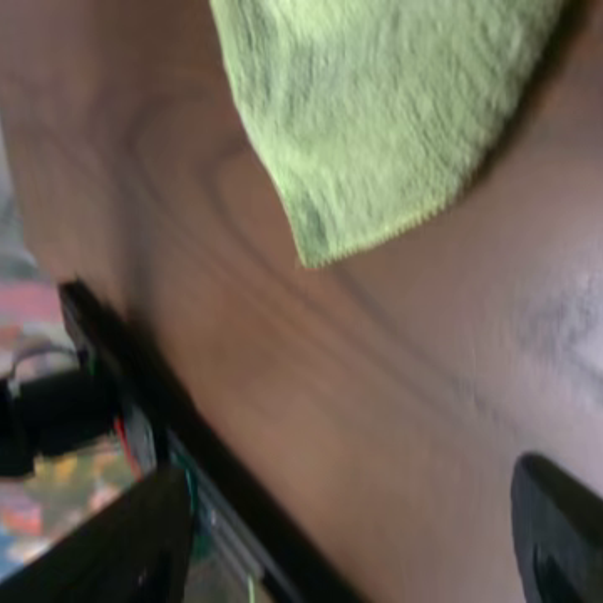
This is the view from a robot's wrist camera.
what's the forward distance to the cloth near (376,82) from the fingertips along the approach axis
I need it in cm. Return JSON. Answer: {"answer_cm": 9.0}
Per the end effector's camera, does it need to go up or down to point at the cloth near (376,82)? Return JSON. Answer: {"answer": "up"}
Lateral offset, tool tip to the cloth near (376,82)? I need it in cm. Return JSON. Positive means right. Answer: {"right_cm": 1.0}
